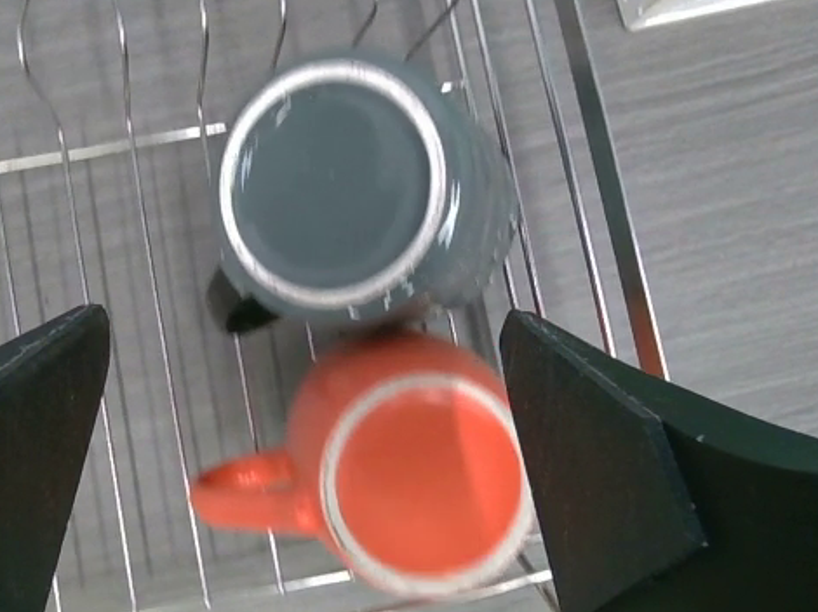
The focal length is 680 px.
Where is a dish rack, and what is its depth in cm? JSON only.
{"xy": [11, 66], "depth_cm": 32.1}
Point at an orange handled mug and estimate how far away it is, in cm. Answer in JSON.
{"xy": [399, 470], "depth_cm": 17.5}
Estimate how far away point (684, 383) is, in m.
0.31
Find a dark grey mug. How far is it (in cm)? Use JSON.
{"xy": [368, 209], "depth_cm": 19.4}
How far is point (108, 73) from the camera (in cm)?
32.1
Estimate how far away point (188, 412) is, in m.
0.30
